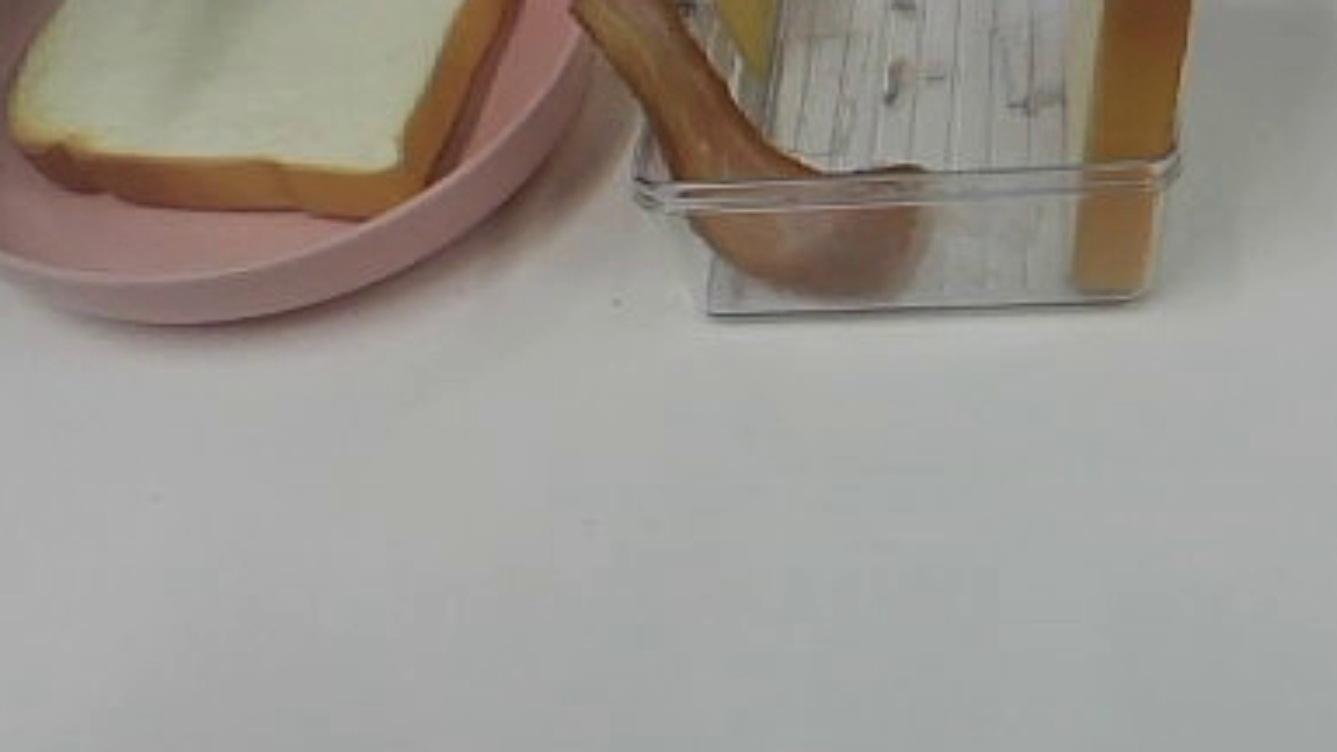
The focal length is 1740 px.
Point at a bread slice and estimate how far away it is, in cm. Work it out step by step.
Position in the image: (255, 74)
Edge pixels: (11, 87), (474, 73)
Size in pixels = √((474 − 11)² + (87 − 73)²) = 463 px
Physical size ≈ 13.4 cm
Depth = focal length × physical size ÷ size in pixels = 1740 × 13.4 ÷ 463 = 50.4 cm
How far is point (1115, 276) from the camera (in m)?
0.44
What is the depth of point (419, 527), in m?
0.43
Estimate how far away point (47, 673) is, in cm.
41.4
